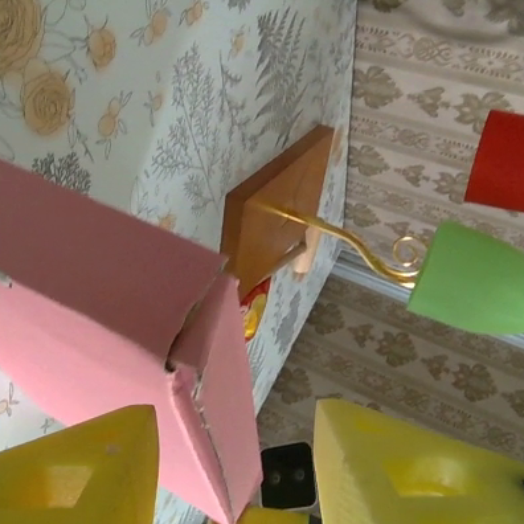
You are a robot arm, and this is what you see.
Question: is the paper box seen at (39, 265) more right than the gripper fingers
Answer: No.

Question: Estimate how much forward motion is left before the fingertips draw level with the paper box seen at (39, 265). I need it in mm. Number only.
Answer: 40

